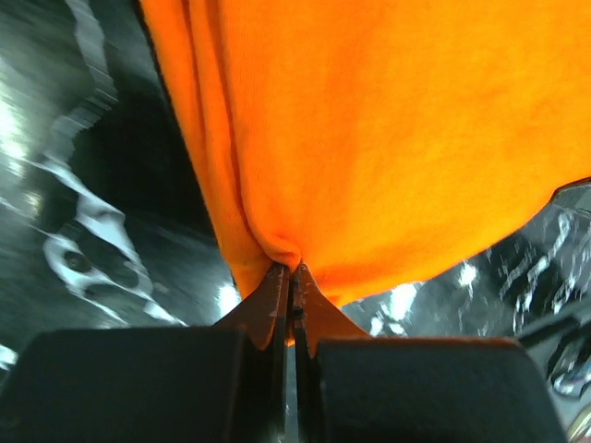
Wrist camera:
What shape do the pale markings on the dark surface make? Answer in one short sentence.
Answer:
They form irregular, branching, vein-like lines.
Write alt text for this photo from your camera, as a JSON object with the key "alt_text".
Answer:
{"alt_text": "Dark gripper jaws pinching the edge of an orange cloth over a shiny dark surface with pale veins."}
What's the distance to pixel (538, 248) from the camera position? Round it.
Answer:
11 inches
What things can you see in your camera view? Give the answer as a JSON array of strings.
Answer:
["orange cloth", "dark gripper jaws", "dark shiny surface with pale veins"]
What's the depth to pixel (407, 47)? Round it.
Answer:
5 inches
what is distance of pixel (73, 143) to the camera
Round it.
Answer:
4 inches
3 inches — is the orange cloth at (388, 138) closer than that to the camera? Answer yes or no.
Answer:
no
